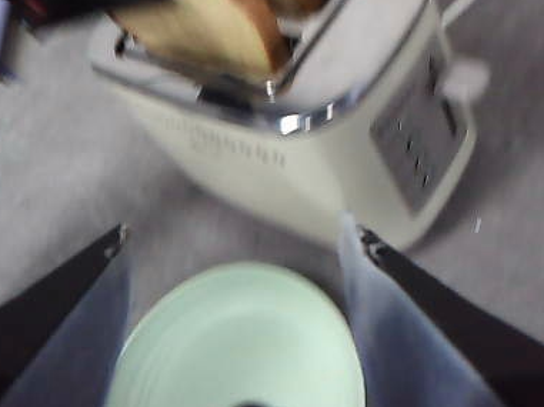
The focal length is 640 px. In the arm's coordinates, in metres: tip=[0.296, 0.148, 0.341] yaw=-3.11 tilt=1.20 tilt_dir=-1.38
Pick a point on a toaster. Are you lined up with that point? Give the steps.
Toaster: at (346, 134)
Going straight down, the gripper lands: below the image
Error right in the image ~ 0.000 m
Error up in the image ~ 0.174 m
Image right, in the arm's axes = (cos(yaw), sin(yaw)) = (cos(-3.11), sin(-3.11)) = (-1.000, -0.032)
Image up, in the arm's axes = (-sin(yaw), cos(yaw)) = (0.032, -1.000)
Move = error right * image right + error up * image up = 0.000 * (-1.000, -0.032) + 0.174 * (0.032, -1.000) = (0.006, -0.174) m
Goal = tip + move = (0.296, 0.148) + (0.006, -0.174) = (0.302, -0.026) m
Distance to move = sqrt(0.006**2 + (-0.174)**2) = 0.174 m
Lined up (within 0.02 m)? 0.174 >= 0.02, so no
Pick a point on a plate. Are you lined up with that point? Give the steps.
Plate: at (244, 346)
Going straight down, the gripper lands: below the image
Error right in the image ~ -0.125 m
Error up in the image ~ 0.148 m
Image right, in the arm's axes = (cos(yaw), sin(yaw)) = (cos(-3.11), sin(-3.11)) = (-1.000, -0.032)
Image up, in the arm's axes = (-sin(yaw), cos(yaw)) = (0.032, -1.000)
Move = error right * image right + error up * image up = -0.125 * (-1.000, -0.032) + 0.148 * (0.032, -1.000) = (0.130, -0.144) m
Goal = tip + move = (0.296, 0.148) + (0.130, -0.144) = (0.426, 0.004) m
Distance to move = sqrt(0.130**2 + (-0.144)**2) = 0.194 m
Lined up (within 0.02 m)? 0.194 >= 0.02, so no
